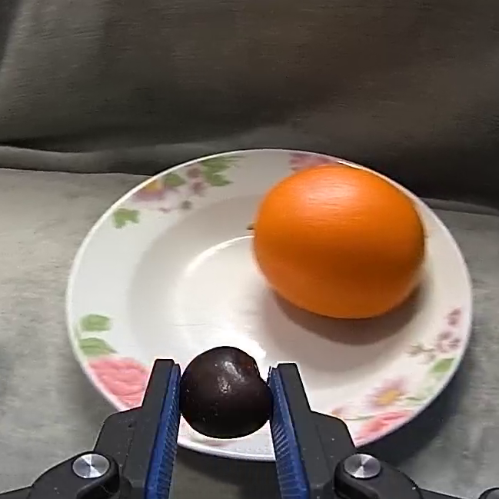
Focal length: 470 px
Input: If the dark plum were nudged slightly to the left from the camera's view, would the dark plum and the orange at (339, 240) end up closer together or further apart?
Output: further apart
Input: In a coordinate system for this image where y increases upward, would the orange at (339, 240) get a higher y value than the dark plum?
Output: yes
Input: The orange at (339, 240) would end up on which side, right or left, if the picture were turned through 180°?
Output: left
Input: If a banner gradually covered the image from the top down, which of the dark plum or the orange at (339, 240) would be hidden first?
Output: the orange
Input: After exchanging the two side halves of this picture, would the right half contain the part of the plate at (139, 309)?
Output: yes
